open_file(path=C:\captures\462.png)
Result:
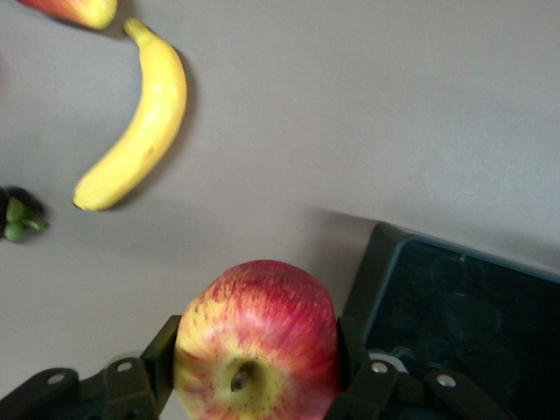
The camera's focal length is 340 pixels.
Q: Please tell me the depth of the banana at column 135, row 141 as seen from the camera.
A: about 0.313 m
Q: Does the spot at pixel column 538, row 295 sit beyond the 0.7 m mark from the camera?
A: no
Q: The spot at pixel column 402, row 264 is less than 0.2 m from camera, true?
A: no
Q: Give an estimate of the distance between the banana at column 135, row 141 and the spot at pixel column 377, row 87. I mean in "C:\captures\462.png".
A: about 0.238 m
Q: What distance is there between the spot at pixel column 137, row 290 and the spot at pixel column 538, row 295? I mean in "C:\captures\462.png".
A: about 0.440 m
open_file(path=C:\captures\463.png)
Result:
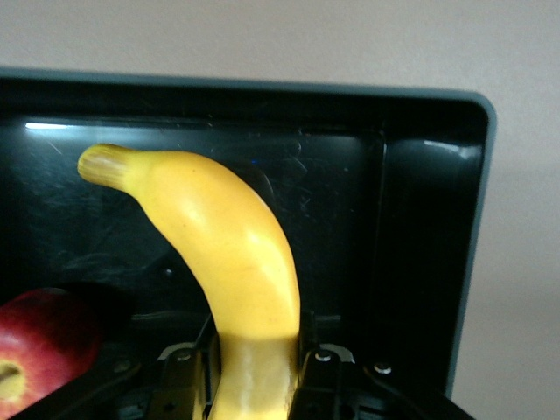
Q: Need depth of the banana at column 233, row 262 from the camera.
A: about 0.118 m
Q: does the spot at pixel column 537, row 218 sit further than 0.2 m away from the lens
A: yes
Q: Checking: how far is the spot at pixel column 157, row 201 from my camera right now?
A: about 0.123 m
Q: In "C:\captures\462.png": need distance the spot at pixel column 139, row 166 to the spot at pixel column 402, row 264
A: about 0.286 m
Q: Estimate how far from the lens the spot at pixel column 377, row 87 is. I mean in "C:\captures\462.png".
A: about 0.332 m
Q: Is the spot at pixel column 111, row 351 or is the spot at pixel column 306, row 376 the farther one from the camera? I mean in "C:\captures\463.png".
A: the spot at pixel column 111, row 351
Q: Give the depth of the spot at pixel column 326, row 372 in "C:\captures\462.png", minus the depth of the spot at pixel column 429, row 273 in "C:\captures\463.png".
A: -0.057 m
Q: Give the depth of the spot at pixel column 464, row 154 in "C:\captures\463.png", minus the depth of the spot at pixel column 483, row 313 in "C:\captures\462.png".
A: -0.216 m
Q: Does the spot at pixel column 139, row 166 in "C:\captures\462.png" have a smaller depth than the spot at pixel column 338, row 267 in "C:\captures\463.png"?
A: no
